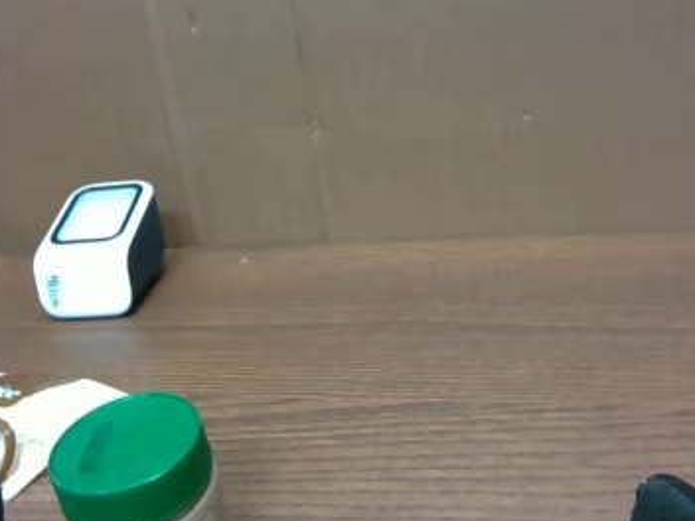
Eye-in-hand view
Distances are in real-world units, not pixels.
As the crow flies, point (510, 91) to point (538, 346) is 237 millimeters.
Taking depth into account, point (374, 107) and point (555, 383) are 307 millimeters apart.
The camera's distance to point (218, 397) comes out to 438 millimeters.
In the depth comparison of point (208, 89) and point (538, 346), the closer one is point (538, 346).
